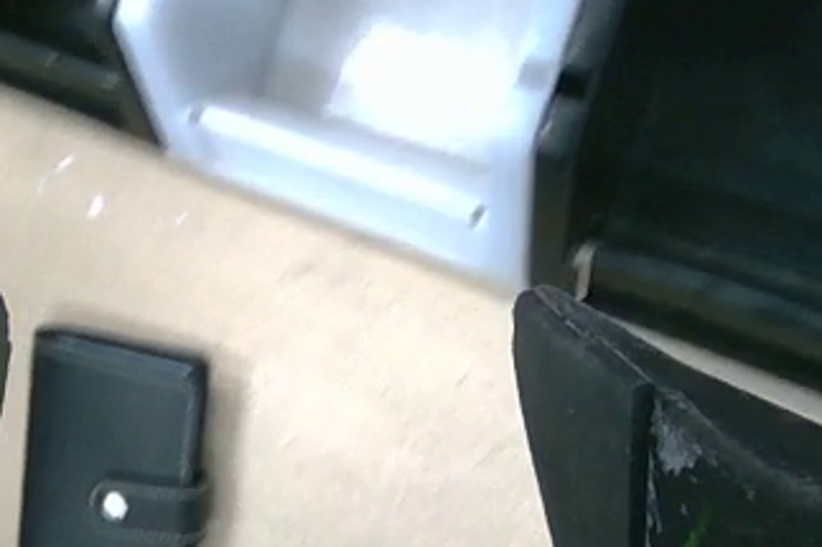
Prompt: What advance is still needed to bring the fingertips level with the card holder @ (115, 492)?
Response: 60 millimetres.

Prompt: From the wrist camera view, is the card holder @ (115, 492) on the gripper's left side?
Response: Yes

